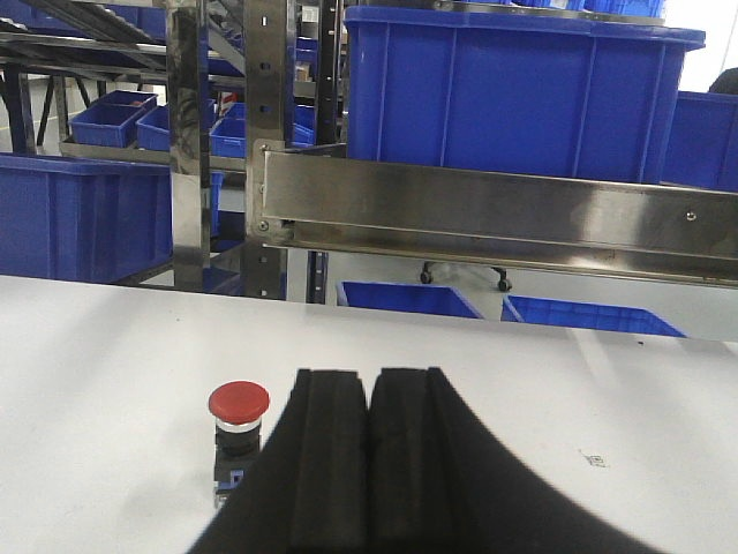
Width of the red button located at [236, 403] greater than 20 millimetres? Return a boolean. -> true
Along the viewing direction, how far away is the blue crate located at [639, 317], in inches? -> 62.3 inches
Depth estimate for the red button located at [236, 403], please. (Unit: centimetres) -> 36.1 centimetres
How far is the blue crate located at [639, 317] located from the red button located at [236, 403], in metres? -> 1.483 metres
